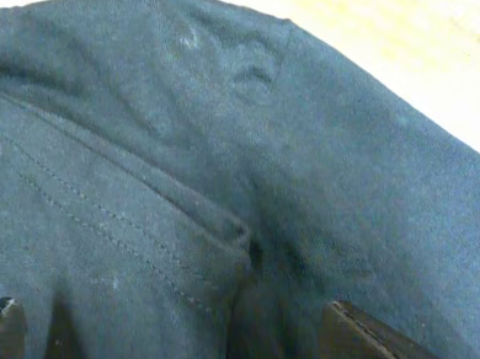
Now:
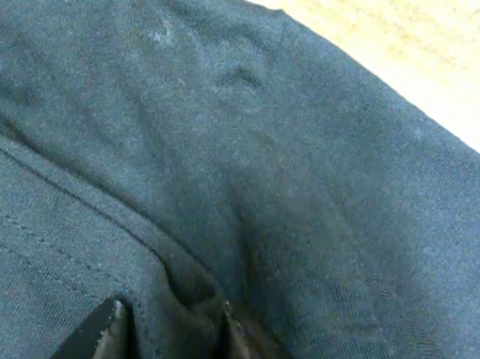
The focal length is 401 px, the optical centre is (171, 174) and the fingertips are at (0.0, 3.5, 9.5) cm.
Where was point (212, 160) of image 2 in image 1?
[231, 138]
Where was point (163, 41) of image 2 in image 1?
[191, 45]
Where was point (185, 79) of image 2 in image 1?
[209, 75]
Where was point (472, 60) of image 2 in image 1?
[447, 59]
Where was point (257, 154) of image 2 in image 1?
[266, 135]
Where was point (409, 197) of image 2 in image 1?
[397, 175]
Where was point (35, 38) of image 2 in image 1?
[85, 42]
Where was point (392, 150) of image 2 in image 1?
[381, 136]
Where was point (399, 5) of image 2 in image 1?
[387, 14]
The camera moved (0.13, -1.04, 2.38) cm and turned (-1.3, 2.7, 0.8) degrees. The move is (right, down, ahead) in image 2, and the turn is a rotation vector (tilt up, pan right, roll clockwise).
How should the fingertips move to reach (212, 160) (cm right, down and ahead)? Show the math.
Same point in image 1: (231, 138)
Lens distortion: small
Without the rotation = (231, 138) rotated by (1.3, -2.7, -0.8) degrees = (211, 128)
Shift in y = 128 - 160 = -32 px
Pixels from centre = 128 - 174 = -46 px
Depth = (focal length * move down - pixels from centre * move ahead) / shift = (401 * (-1.04) - (-46) * 2.38) / (-32) = (-417.04 - (-109.48)) / (-32) = -307.56 / (-32) = 9.6 cm
Right of the camera = (x - centre x) * depth / focal length = (212 - 171) * 9.6 / 401 = 1.0 cm
Down from the camera = (y - centre y) * depth / focal length = (160 - 174) * 9.6 / 401 = -0.3 cm
From the fingertips = (right, down, depth) - fingertips = (1.0, -0.3, 9.6) - (0.0, 3.5, 9.5) = (1.0, -3.8, 0.1) cm
Between the fingers? no
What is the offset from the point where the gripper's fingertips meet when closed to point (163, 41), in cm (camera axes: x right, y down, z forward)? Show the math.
Same point in image 1: (191, 45)
Lens distortion: small
Without the rotation = (191, 45) rotated by (1.3, -2.7, -0.8) degrees = (170, 35)
Shift in x = 170 - 163 = 7 px, too small to triangulate
Depth ≈ 11.2 cm
Right of the camera = (x - centre x) * depth / focal length = (163 - 171) * 11.2 / 401 = -0.2 cm
Down from the camera = (y - centre y) * depth / focal length = (41 - 174) * 11.2 / 401 = -3.7 cm
From the fingertips = (right, down, depth) - fingertips = (-0.2, -3.7, 11.2) - (0.0, 3.5, 9.5) = (-0.2, -7.2, 1.7) cm
Between the fingers? no
